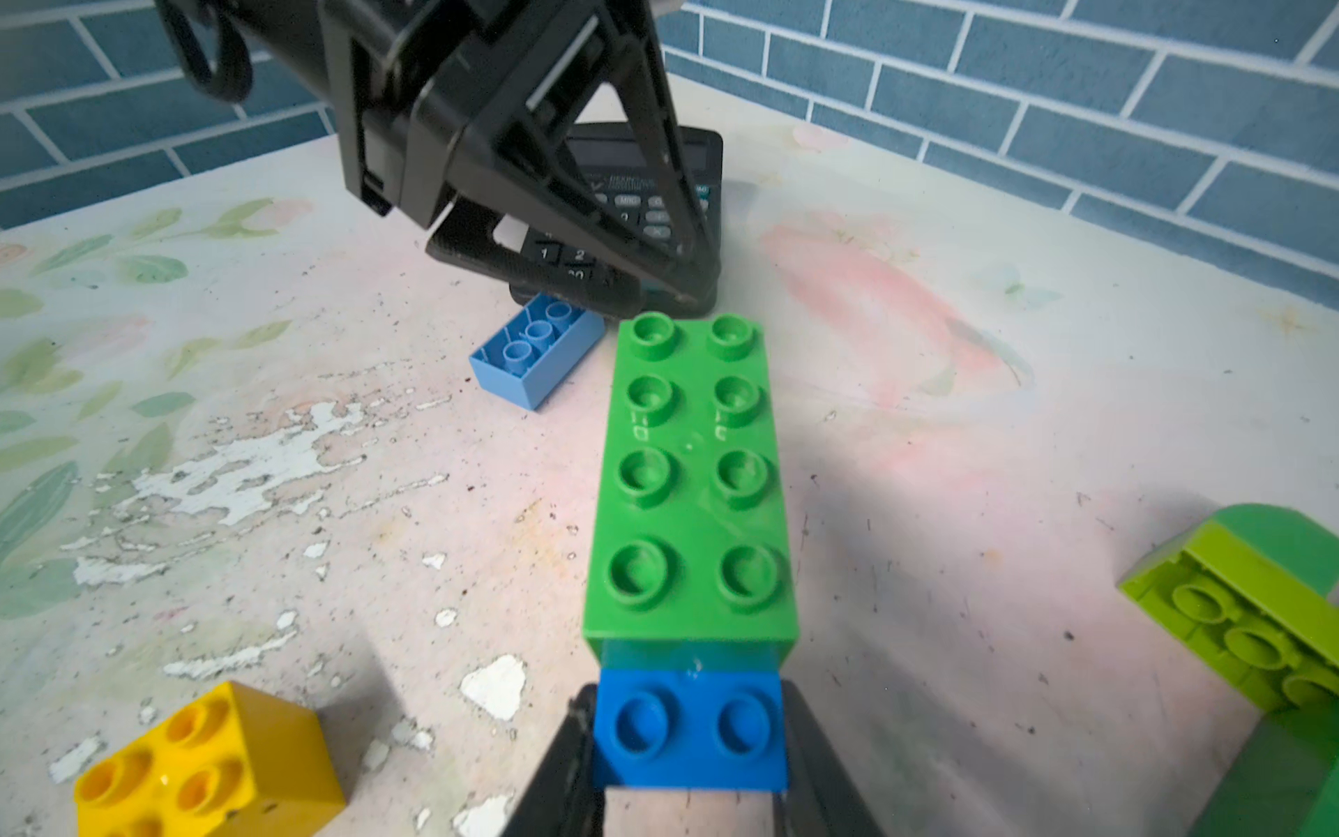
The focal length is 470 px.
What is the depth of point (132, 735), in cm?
15.0
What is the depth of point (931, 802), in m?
0.14
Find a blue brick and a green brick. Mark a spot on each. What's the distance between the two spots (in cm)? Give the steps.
Blue brick: at (690, 730), depth ≈ 7.6 cm
Green brick: at (690, 591), depth ≈ 7.2 cm
Difference across the image ≈ 2.2 cm
Depth difference = 7.6 - 7.2 = 0.4 cm
Distance = √(difference across the image² + depth difference²) = √(2.2² + 0.4²) = 2.2 cm
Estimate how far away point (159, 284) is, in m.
0.29
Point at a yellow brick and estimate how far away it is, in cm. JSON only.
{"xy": [230, 771], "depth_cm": 11.2}
